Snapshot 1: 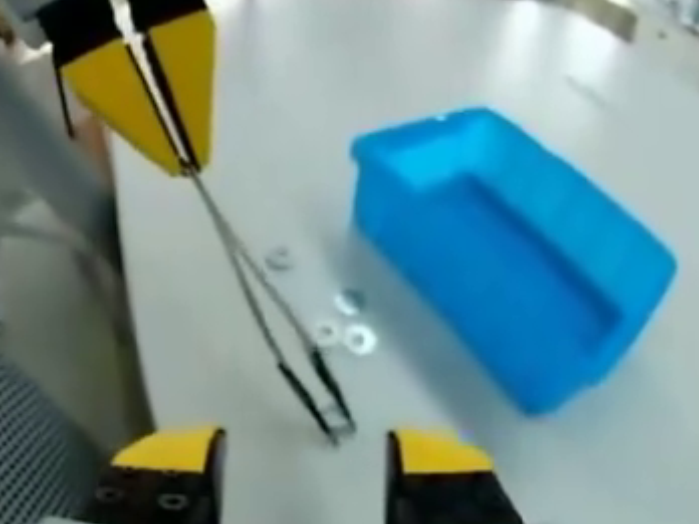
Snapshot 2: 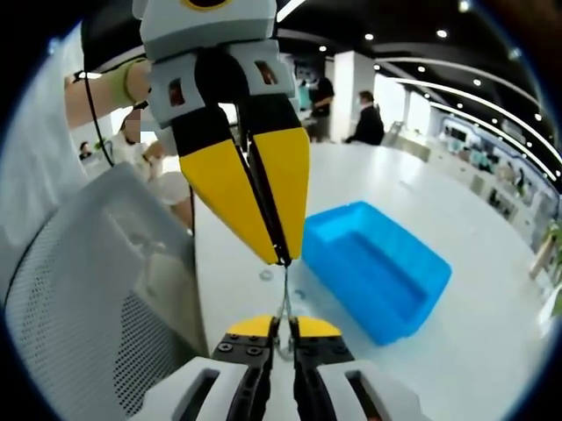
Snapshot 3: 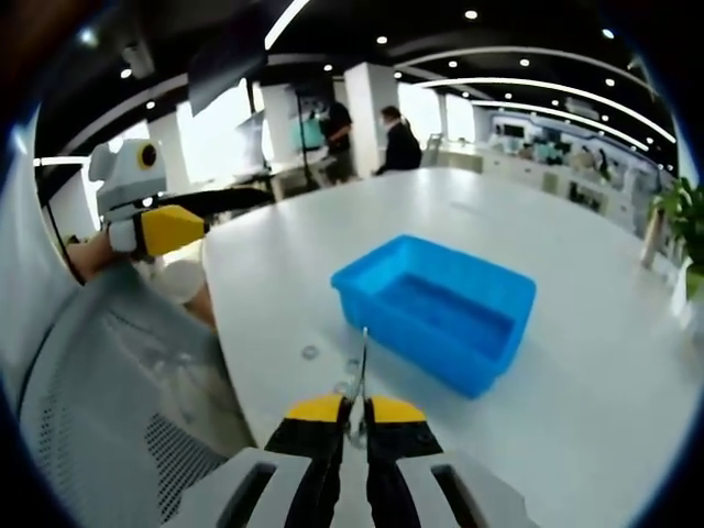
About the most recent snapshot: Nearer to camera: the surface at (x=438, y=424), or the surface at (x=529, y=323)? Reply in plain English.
The surface at (x=438, y=424), it seems.
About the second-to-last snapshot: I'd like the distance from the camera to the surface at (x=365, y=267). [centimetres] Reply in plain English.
Somewhere near 22.1 centimeters.
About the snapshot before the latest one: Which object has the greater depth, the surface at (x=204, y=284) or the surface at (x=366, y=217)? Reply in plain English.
My answer is the surface at (x=366, y=217).
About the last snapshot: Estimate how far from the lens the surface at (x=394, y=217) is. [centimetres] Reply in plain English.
Close to 48.8 centimeters.
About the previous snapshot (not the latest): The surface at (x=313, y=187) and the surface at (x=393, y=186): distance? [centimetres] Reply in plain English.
My estimate is 25.2 centimeters.
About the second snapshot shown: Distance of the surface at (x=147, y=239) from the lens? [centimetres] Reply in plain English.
19.3 centimeters, roughly.
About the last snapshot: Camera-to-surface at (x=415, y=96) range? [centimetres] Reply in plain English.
Depth: 359.7 centimeters.
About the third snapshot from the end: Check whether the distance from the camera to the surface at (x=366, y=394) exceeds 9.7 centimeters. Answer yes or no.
Yes
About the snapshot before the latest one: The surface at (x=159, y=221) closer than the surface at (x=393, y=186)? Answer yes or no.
Yes
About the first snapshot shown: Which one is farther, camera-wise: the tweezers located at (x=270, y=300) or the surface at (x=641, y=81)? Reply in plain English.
The surface at (x=641, y=81), by depth.
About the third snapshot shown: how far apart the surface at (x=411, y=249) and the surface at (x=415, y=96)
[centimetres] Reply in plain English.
521.9 centimeters
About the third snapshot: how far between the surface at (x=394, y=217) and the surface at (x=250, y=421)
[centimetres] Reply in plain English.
I'd say 45.5 centimeters.
